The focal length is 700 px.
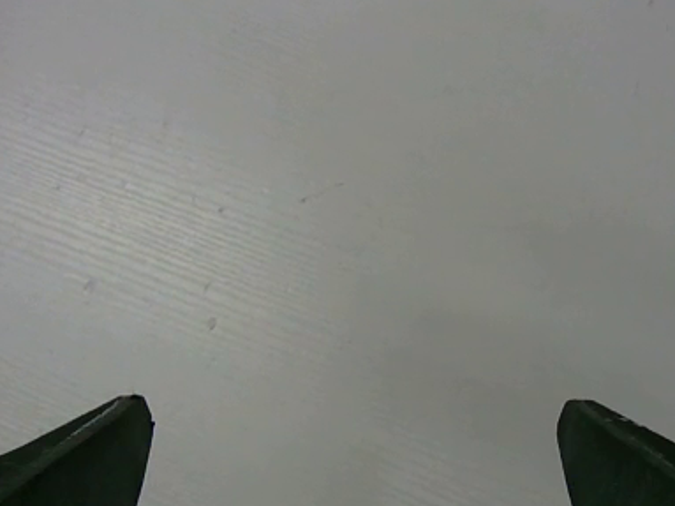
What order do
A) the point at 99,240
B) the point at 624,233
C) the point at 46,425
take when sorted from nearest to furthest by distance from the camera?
the point at 46,425
the point at 99,240
the point at 624,233

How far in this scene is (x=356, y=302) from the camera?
29.4 cm

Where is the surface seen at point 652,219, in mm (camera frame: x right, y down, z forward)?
(146, -15, 320)

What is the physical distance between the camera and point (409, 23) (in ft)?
1.13

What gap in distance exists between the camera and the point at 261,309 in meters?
0.29

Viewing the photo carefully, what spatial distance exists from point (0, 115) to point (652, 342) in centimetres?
30.2

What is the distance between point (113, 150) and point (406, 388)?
0.16 metres

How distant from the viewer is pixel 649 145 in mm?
333

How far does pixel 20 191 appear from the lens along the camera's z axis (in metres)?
0.30

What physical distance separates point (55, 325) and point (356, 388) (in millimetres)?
125

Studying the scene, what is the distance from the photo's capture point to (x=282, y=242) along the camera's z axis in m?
0.30

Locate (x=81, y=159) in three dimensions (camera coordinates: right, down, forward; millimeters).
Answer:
(-110, -40, 306)

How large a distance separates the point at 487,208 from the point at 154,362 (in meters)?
0.16

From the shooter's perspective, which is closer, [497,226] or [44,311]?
[44,311]

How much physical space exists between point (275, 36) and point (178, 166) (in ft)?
0.26

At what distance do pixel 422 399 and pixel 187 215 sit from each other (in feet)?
0.41

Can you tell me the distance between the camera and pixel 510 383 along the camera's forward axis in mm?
288

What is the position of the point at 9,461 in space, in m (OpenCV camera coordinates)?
(-0.050, 0.032, 0.103)

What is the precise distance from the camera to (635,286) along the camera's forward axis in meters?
0.31

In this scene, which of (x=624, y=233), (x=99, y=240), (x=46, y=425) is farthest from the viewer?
(x=624, y=233)

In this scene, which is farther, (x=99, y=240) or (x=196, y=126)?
(x=196, y=126)

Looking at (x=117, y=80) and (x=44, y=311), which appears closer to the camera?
(x=44, y=311)

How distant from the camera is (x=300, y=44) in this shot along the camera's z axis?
33.5 centimetres
